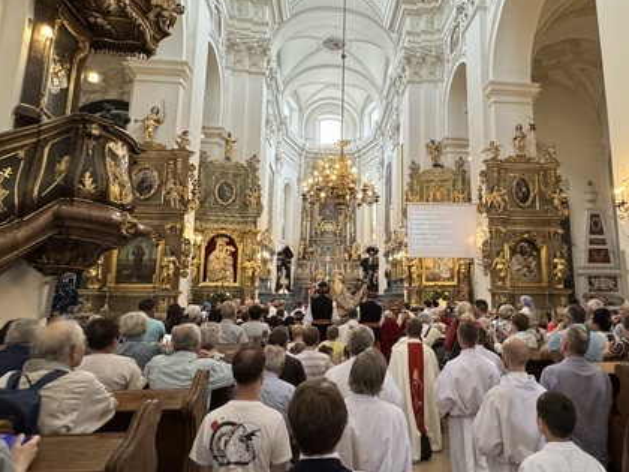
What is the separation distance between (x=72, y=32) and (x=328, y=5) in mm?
17943

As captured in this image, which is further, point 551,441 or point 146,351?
point 146,351

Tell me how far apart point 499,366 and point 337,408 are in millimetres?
3051

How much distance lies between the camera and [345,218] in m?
26.2

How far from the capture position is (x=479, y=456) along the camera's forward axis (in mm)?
3386

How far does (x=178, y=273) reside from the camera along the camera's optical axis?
9.61 meters

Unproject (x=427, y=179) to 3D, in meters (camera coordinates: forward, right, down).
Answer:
(12.77, 3.23, -1.60)

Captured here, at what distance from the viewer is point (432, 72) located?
49.1ft

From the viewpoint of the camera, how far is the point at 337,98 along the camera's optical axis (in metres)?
30.9

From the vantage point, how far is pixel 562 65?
1409 cm

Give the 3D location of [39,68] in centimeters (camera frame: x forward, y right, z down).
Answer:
(503, -270, -168)

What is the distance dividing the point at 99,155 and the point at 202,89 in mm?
7526

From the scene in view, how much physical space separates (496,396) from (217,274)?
1043 centimetres

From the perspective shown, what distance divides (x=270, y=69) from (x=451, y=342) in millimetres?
14610

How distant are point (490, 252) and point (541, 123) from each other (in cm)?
763

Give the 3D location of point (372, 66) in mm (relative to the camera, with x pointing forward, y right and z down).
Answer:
(25047, 3263, -9229)

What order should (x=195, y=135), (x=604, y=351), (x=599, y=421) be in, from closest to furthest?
(x=599, y=421), (x=604, y=351), (x=195, y=135)

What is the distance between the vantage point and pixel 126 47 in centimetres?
599

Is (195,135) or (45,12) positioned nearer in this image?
(45,12)

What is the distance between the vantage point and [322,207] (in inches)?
1102

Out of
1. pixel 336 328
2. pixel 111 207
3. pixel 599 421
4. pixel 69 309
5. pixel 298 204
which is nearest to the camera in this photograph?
pixel 599 421

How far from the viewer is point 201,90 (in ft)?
36.9

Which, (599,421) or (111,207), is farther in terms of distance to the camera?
(111,207)
